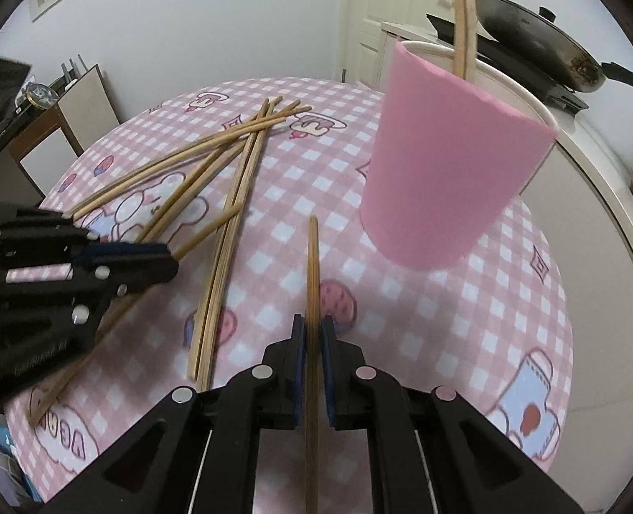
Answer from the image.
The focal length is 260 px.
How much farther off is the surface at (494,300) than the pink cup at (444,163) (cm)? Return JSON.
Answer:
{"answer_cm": 5.4}
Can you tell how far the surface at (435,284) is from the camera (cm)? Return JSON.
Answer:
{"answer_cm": 14.2}
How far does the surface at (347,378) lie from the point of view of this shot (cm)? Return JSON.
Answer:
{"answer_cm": 8.0}
